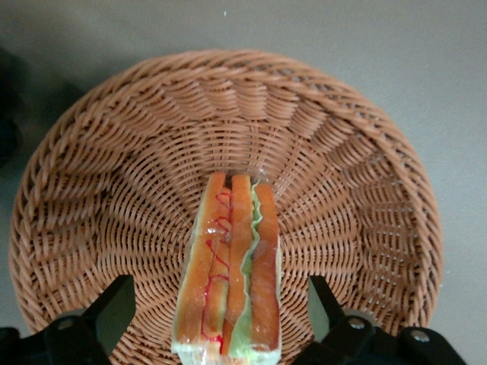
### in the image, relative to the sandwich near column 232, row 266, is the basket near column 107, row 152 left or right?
Left.

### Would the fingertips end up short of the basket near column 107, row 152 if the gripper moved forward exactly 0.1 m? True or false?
False.

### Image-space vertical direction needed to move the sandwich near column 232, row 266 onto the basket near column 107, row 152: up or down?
Up.

